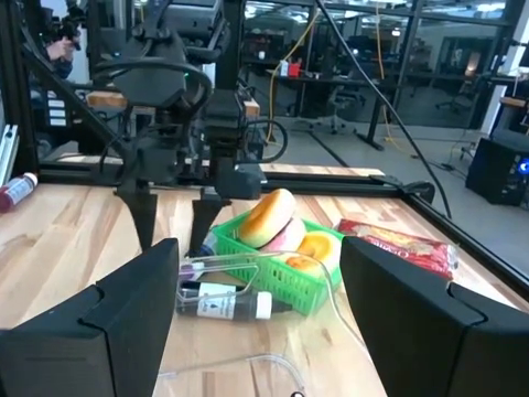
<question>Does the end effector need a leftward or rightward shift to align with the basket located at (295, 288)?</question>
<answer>Right</answer>
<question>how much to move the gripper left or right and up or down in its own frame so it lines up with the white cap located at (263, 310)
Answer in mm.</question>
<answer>Right: 19 mm, then down: 182 mm</answer>
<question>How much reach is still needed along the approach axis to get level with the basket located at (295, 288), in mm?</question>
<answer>Approx. 227 mm</answer>
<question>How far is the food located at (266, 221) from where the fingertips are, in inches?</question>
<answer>Approx. 12.1 in</answer>
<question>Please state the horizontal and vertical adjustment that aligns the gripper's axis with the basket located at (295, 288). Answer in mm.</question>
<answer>Right: 55 mm, then down: 172 mm</answer>
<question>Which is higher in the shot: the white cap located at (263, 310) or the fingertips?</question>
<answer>The fingertips</answer>
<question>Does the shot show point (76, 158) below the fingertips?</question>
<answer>No</answer>
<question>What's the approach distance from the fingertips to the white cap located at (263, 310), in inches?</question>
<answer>Approx. 8.0 in</answer>
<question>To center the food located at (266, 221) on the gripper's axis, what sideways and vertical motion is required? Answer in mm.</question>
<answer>Right: 26 mm, then down: 119 mm</answer>
